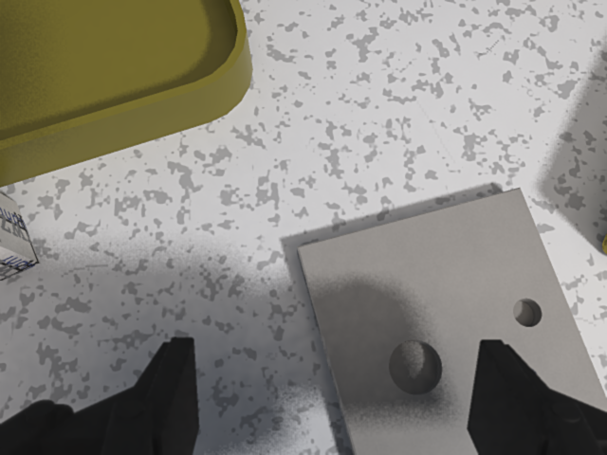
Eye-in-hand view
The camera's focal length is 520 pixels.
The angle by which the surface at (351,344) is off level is 0°.
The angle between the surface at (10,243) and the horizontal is 90°.
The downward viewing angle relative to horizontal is 74°.
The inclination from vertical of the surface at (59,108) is 90°.
